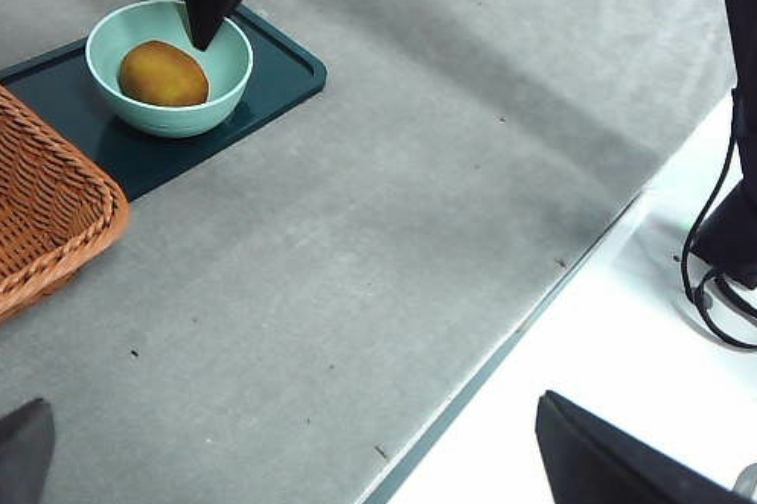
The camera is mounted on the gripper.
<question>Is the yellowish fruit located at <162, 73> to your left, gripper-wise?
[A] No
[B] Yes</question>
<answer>B</answer>
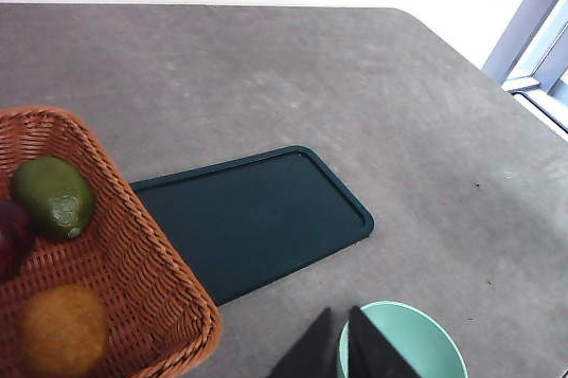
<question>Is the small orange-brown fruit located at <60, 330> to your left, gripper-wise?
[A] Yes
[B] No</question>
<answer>A</answer>
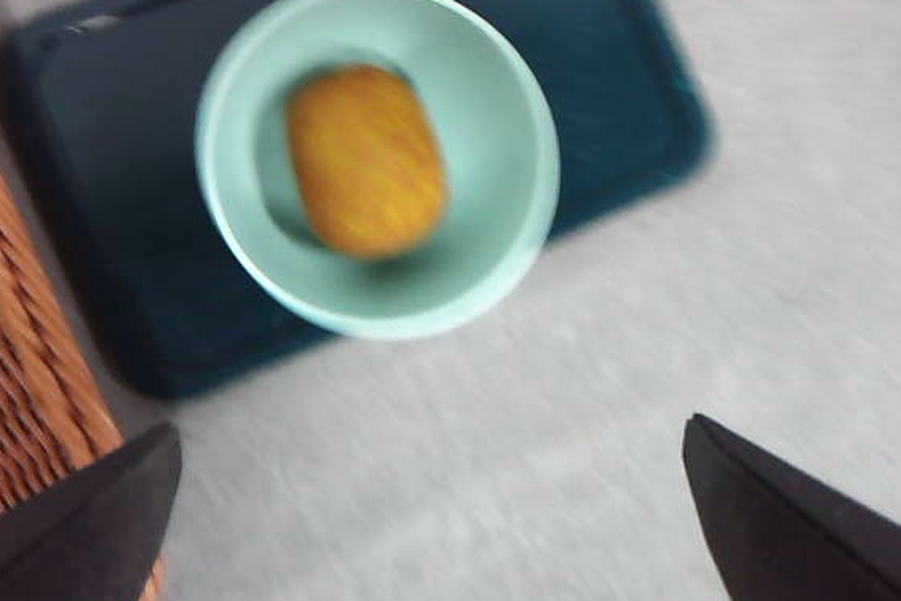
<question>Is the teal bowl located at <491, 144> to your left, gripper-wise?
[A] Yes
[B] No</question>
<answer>B</answer>
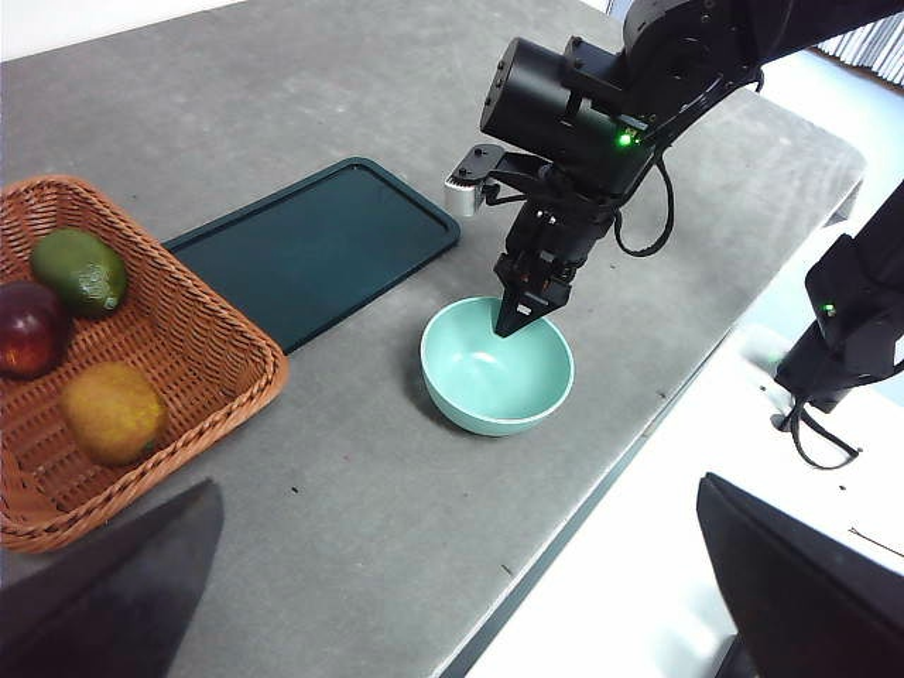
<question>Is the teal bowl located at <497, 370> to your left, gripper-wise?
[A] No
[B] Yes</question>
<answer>A</answer>
